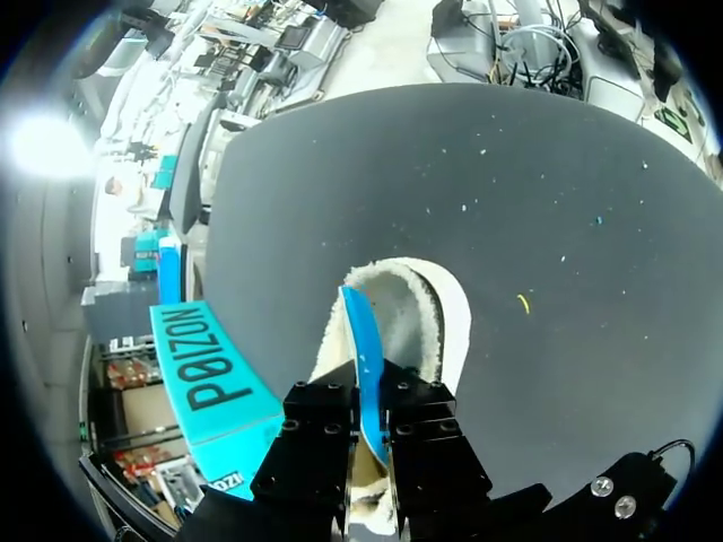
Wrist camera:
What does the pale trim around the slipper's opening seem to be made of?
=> It looks like a fluffy, fleece-like fabric.
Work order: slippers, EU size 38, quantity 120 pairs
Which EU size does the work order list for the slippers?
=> EU size 38
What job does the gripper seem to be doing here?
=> Putting an insole into a slipper
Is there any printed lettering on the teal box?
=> Yes, there is dark lettering printed on it.
Let me know the depth of the point at column 273, row 282.
=> 28.1 cm
What's the depth to the point at column 275, row 381?
=> 30.0 cm
